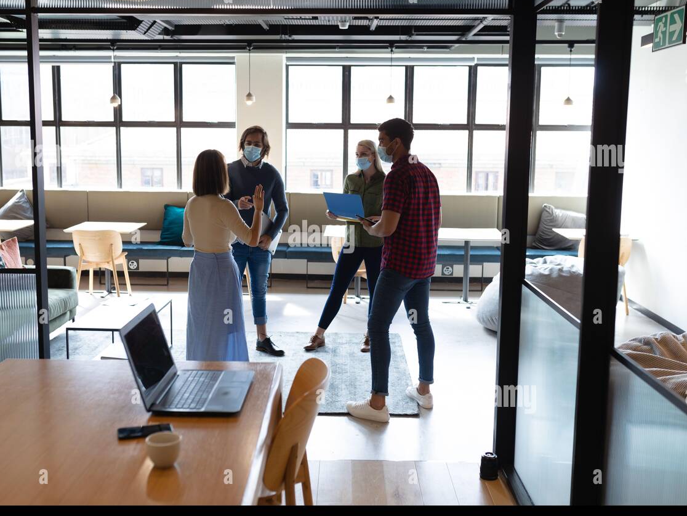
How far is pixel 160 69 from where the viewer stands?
873cm

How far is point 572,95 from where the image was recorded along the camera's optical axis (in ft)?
28.3

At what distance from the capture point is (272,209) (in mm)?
4772

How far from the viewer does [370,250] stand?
4658 millimetres

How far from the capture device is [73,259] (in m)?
7.91

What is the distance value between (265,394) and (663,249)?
5628 millimetres

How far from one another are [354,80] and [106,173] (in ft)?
11.3

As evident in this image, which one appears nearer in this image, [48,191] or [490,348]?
[490,348]

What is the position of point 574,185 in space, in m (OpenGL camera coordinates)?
(2.94, 0.93, -8.82)

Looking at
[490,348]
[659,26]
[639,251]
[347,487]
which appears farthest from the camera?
[639,251]

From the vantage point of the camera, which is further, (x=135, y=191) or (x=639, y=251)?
(x=135, y=191)

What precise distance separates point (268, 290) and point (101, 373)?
210 inches

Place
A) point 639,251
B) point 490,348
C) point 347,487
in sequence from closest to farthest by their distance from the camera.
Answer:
point 347,487 → point 490,348 → point 639,251

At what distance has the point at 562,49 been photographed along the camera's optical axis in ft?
27.6

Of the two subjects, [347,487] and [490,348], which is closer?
[347,487]

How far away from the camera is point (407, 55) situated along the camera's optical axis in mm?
8284

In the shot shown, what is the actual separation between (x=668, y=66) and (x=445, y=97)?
2810mm

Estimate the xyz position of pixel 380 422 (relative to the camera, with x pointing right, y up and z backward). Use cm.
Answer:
(21, -92, -384)

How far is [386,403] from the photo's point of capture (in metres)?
4.10

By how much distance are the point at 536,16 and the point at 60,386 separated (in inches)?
95.5

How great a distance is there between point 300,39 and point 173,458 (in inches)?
253

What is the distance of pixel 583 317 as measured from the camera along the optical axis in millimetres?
2125

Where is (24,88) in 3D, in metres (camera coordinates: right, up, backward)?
(-4.21, 2.23, -8.89)
